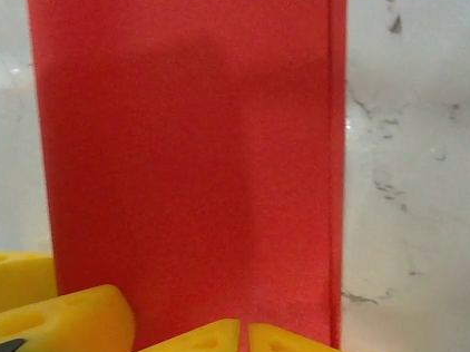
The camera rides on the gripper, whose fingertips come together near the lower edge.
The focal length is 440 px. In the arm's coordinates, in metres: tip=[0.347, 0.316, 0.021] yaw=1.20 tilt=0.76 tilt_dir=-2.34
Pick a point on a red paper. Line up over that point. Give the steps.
Red paper: at (189, 52)
Where the gripper would land: (271, 327)
Offset right in the image ≈ -0.023 m
Offset up in the image ≈ 0.063 m
Image right, in the arm's axes = (cos(yaw), sin(yaw)) = (cos(1.20), sin(1.20)) = (0.362, 0.932)
Image up, in the arm's axes = (-sin(yaw), cos(yaw)) = (-0.932, 0.362)
Move = offset right · image right + offset up · image up = -0.023 · (0.362, 0.932) + 0.063 · (-0.932, 0.362) = (-0.067, 0.001) m
Goal = tip + move = (0.347, 0.316) + (-0.067, 0.001) = (0.280, 0.317) m
Length of the move = √((-0.067)² + 0.001²) = 0.067 m
Lined up to begin with (within 0.02 m)? 0.067 ≥ 0.02, so no
